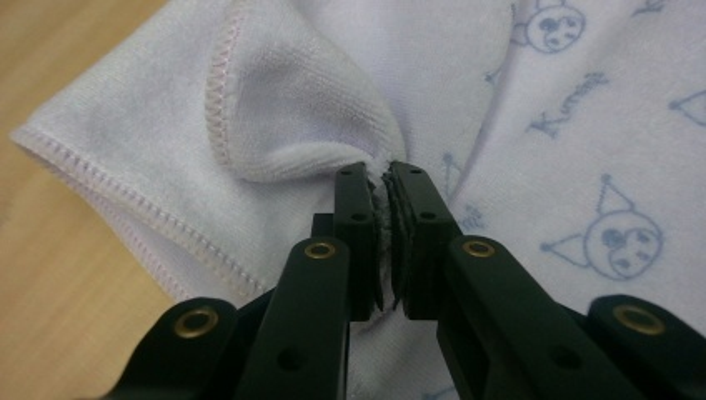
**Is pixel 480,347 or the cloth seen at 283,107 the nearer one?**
pixel 480,347

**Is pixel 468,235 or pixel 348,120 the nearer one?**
pixel 468,235

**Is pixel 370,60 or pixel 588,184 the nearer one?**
pixel 588,184

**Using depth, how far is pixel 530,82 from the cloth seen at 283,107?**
about 9.0 centimetres

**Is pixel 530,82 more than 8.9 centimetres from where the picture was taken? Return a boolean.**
true

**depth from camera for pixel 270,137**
about 12.2 centimetres

